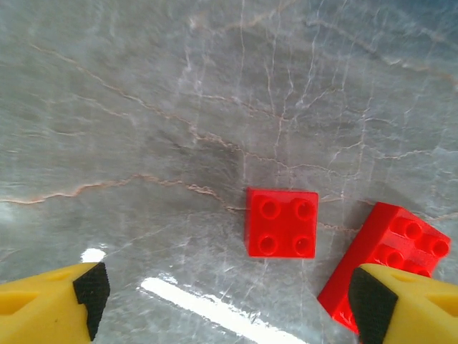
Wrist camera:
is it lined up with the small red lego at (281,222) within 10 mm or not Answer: Nope.
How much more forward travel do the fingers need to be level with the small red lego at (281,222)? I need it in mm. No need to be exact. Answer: 37 mm.
